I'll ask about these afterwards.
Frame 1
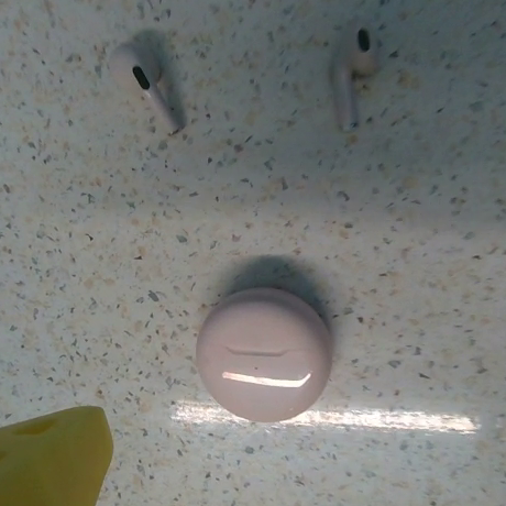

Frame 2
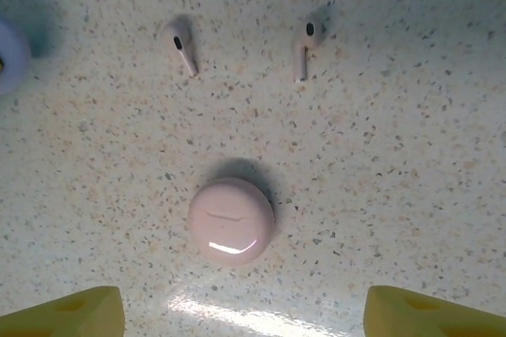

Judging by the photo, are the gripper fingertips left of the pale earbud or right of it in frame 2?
right
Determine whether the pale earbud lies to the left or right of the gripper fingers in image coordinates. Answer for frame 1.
right
